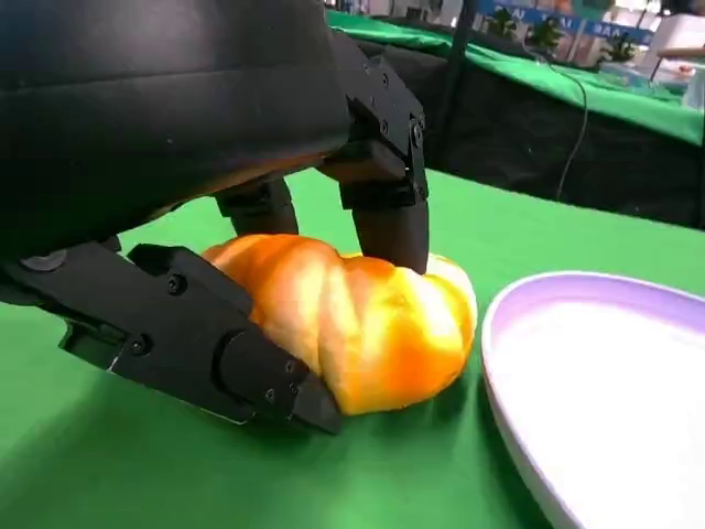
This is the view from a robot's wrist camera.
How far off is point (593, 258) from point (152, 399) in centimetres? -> 29.9 centimetres
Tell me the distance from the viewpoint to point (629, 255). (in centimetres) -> 33.2 centimetres
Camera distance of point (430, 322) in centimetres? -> 12.9 centimetres
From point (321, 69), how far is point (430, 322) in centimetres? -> 7.8 centimetres
